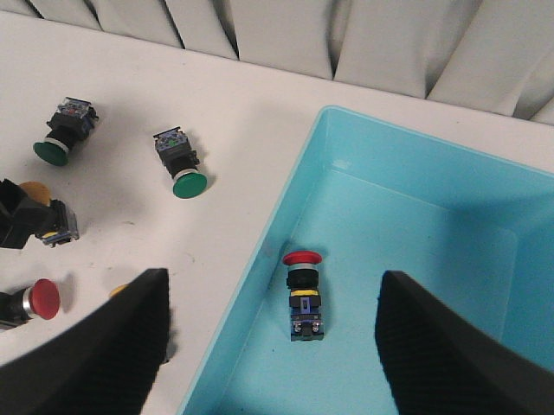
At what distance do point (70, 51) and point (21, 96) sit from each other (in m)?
0.089

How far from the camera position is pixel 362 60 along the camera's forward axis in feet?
1.611

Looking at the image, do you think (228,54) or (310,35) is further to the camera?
(228,54)

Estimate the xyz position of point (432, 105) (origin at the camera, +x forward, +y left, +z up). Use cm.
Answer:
(52.3, -19.3, 11.3)

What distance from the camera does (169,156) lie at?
46.6cm

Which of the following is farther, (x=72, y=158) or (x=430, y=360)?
(x=72, y=158)

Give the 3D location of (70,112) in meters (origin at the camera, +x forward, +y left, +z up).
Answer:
(0.496, 0.235, 0.098)

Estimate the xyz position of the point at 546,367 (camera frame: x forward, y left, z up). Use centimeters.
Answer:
(31.9, -20.2, -12.6)

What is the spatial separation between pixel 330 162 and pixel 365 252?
105 millimetres

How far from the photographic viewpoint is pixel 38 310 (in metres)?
0.385

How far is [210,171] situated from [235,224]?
0.241 ft

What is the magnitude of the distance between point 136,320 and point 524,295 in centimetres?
39.7

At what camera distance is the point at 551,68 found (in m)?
0.440

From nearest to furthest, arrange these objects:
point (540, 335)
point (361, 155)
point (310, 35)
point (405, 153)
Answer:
point (540, 335), point (405, 153), point (361, 155), point (310, 35)

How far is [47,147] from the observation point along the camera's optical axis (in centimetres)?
47.3

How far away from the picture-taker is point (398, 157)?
41.6 centimetres

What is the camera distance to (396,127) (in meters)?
0.382

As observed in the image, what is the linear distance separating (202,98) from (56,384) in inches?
19.87

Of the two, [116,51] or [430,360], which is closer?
[430,360]

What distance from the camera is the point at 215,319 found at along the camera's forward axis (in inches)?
16.41

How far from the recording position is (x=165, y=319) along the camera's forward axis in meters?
0.110

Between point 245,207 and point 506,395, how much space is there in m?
0.415

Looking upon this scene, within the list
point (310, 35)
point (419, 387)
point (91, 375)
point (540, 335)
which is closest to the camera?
point (91, 375)
